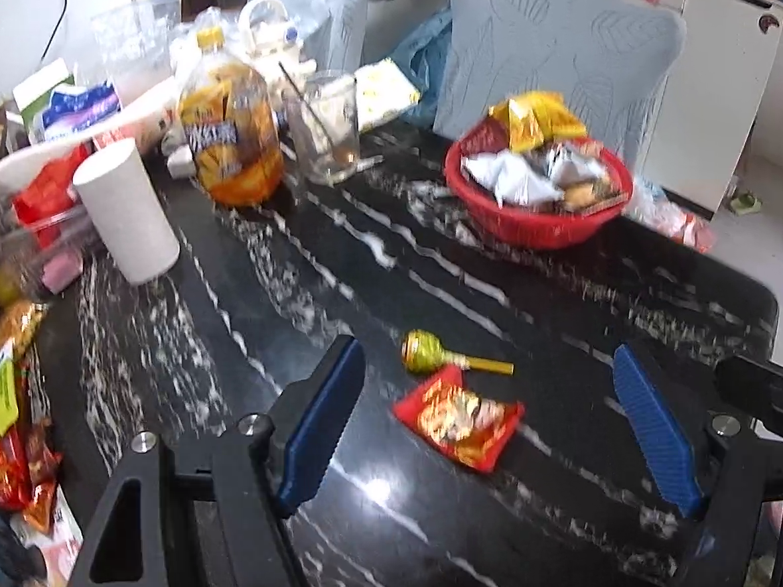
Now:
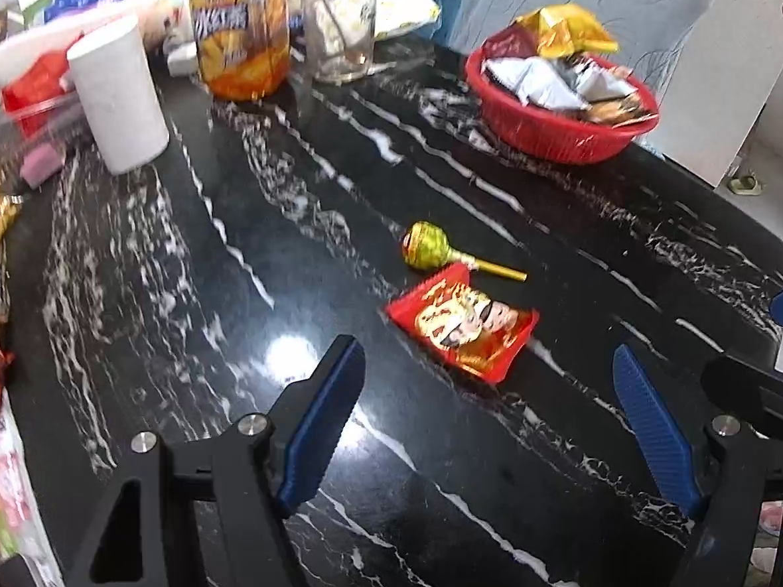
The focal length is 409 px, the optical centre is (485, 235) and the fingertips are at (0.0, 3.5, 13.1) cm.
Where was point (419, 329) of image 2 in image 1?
[422, 428]
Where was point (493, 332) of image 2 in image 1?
[483, 428]
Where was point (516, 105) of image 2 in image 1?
[493, 206]
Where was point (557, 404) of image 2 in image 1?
[545, 479]
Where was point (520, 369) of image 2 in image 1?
[512, 451]
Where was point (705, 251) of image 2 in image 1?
[684, 315]
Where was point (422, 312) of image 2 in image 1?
[423, 412]
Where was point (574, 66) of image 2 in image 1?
[546, 154]
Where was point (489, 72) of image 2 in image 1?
[466, 170]
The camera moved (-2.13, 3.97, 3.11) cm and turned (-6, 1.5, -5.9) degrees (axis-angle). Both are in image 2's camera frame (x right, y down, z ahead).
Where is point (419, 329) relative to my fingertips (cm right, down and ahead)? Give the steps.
In image 1: (422, 428)
Lens distortion: too large to triangulate
Depth by eye ≈ 21.0 cm
Right of the camera ≈ -3.5 cm
Down from the camera ≈ 5.0 cm
From the fingertips = (right, down, depth) − fingertips = (-3.5, 5.0, 21.0) − (0.0, 3.5, 13.1) = (-3.5, 1.5, 7.9) cm
Between the fingers? no
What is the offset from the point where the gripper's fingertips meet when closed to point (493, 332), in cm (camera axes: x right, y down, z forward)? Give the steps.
In image 1: (483, 428)
Lens distortion: too large to triangulate
Depth by eye ≈ 20.4 cm
Right of the camera ≈ 0.4 cm
Down from the camera ≈ 5.0 cm
From the fingertips = (right, down, depth) − fingertips = (0.4, 5.0, 20.4) − (0.0, 3.5, 13.1) = (0.4, 1.5, 7.3) cm
Between the fingers? no
